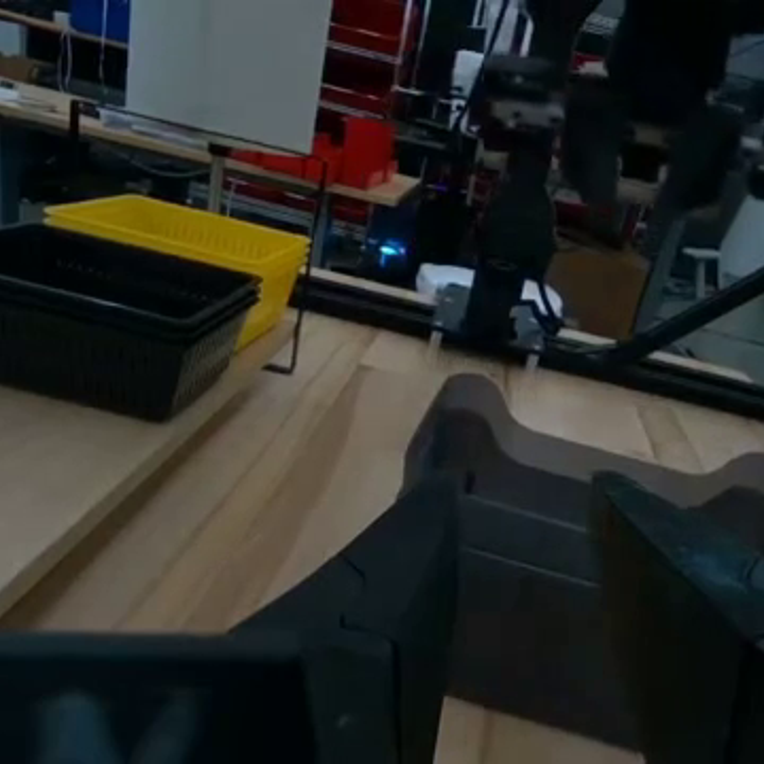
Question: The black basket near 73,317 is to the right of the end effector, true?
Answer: no

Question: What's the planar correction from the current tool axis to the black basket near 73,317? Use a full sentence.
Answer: In the gripper's own frame, pointing the fingers straight at the black basket near 73,317 calls for a shift of 0.211m left and 0.028m down.

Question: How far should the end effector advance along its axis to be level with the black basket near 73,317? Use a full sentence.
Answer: Along the tool axis, the black basket near 73,317 sits beyond the tool tip by 0.236m.

